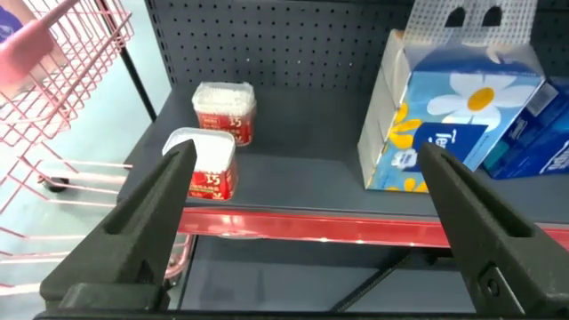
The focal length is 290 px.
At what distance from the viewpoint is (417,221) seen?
40.6 centimetres

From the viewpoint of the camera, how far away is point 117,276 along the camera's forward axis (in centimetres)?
6.5

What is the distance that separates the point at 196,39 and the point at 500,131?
1.622 feet

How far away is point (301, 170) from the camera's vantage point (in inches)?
17.83

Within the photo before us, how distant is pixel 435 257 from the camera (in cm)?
77.0

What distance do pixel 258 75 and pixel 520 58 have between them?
1.345 feet

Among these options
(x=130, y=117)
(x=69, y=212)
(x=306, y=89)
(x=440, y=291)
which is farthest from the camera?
(x=130, y=117)

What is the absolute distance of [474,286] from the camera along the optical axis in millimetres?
89

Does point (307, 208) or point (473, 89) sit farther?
point (307, 208)

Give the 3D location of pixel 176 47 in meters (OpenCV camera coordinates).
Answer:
(-0.206, -0.210, 0.547)

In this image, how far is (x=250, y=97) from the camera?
0.44m

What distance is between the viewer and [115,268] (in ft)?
0.22

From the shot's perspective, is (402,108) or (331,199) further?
(331,199)

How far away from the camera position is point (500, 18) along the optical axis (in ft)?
0.99

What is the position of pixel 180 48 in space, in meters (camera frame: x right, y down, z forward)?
(-0.198, -0.209, 0.548)

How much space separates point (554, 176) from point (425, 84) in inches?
13.66

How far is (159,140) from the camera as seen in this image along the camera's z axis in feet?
1.61

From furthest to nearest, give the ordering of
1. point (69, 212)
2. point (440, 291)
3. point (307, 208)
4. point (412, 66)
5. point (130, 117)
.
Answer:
1. point (130, 117)
2. point (69, 212)
3. point (440, 291)
4. point (307, 208)
5. point (412, 66)

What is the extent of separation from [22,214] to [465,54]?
4.312 feet

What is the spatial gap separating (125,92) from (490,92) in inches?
58.46

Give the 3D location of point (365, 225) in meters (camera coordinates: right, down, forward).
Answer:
(0.112, 0.094, 0.408)

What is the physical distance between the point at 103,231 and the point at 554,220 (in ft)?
1.78

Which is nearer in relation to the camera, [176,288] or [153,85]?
[176,288]
